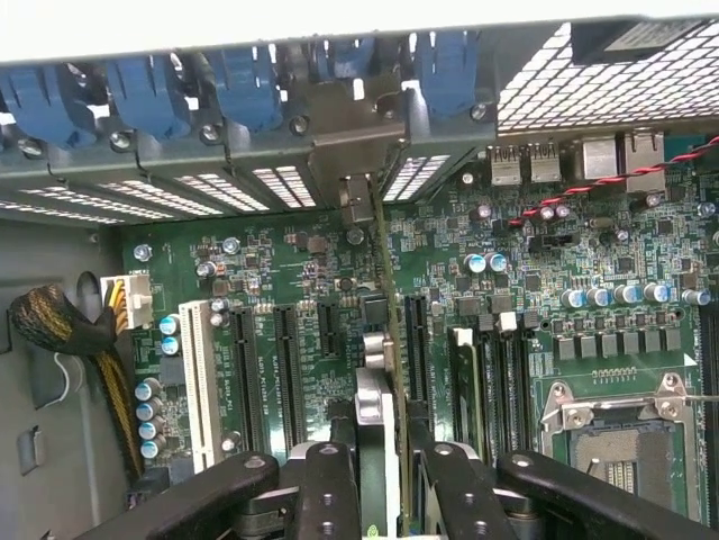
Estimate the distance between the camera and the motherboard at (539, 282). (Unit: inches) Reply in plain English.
8.3 inches or so.
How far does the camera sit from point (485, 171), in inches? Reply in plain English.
Its depth is about 8.0 inches.
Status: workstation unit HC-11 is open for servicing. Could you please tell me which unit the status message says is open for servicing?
Unit HC-11.
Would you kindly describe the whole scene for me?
The view looks into an open metal computer case holding a large green circuit board with slots, capacitors and ports. A dark gripper reaches in from the bottom, around a card standing upright near the middle. A bundle of cables sits on the left, and a metal-framed processor socket is on the right.
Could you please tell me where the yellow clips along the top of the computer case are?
The clips along the top of the case are actually blue, and they sit in a row toward the upper left.
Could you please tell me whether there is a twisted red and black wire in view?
Yes, a twisted red and black wire runs across the upper right.
